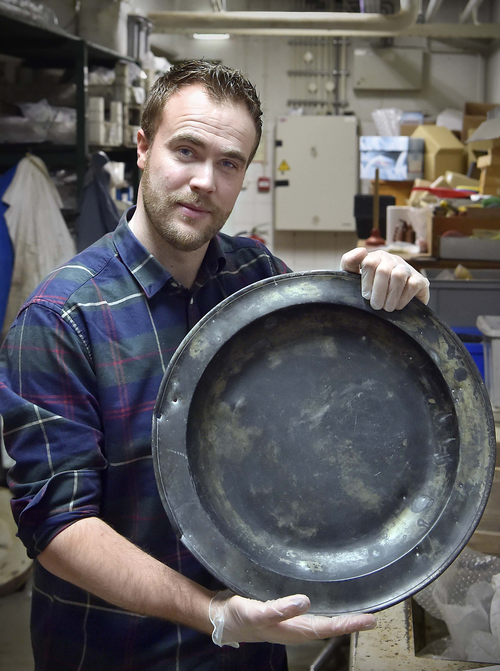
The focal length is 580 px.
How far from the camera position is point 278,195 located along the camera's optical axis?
6.21 meters

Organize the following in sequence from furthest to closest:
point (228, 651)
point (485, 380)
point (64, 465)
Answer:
point (485, 380) → point (228, 651) → point (64, 465)

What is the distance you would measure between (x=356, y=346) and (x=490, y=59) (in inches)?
256

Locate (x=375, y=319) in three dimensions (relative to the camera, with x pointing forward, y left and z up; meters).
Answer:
(0.90, -0.19, 0.03)

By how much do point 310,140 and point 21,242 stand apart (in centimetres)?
405

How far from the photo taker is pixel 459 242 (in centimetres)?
282

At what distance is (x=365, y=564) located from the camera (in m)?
0.85

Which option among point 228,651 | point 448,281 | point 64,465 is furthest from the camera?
point 448,281

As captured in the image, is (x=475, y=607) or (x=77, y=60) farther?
(x=77, y=60)

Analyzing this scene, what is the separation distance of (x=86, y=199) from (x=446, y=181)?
2701 millimetres

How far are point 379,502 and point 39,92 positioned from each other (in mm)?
3138

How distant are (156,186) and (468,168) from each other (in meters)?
4.41

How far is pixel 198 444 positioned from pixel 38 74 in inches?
120

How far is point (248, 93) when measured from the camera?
1.07 m

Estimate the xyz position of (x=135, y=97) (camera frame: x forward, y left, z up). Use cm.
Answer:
(350, 69, 143)

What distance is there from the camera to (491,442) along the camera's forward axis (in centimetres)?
83

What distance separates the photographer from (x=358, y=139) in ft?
20.2

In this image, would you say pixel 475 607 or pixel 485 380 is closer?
pixel 475 607

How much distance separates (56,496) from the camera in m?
0.86

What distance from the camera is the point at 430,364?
879 mm

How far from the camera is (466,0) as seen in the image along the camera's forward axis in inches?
246

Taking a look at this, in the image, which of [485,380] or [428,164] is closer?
[485,380]

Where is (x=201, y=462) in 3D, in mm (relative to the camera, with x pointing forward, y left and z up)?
(869, 73, -189)
